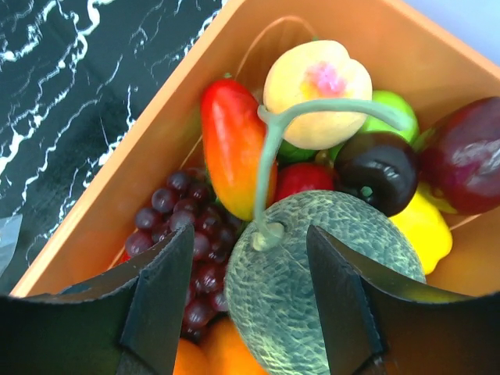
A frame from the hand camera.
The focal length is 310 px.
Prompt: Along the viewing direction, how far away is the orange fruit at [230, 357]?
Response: That's 23.7 centimeters.

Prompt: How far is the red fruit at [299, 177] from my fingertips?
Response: The red fruit at [299, 177] is 11.9 centimeters away.

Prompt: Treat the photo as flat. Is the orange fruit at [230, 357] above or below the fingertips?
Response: The orange fruit at [230, 357] appears below the fingertips in the photo.

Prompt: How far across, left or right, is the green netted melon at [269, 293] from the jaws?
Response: It's 1.0 centimeters right.

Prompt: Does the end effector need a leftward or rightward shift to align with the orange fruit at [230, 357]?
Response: Easy: left.

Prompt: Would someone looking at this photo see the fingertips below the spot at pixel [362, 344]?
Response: No.

